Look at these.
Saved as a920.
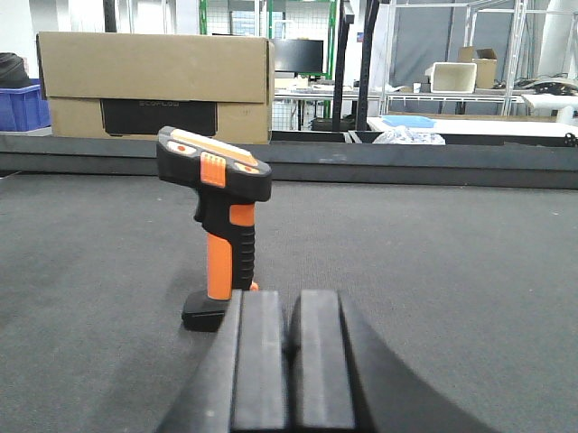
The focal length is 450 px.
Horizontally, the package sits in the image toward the left.
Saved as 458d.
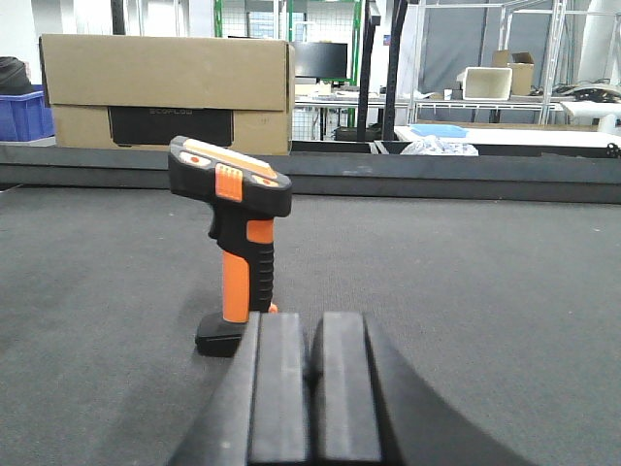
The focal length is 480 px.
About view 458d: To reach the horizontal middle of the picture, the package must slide right.
